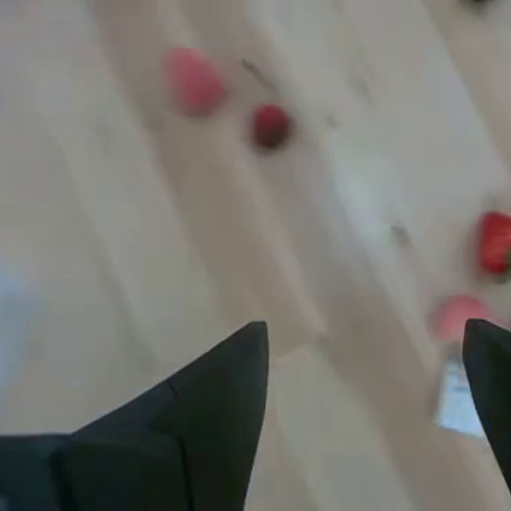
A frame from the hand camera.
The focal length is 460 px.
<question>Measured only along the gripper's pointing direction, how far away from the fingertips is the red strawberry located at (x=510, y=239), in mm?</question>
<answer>136 millimeters</answer>
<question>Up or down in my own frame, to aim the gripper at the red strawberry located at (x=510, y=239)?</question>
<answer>down</answer>
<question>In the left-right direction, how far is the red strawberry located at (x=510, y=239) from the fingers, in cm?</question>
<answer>8.9 centimeters to the right</answer>
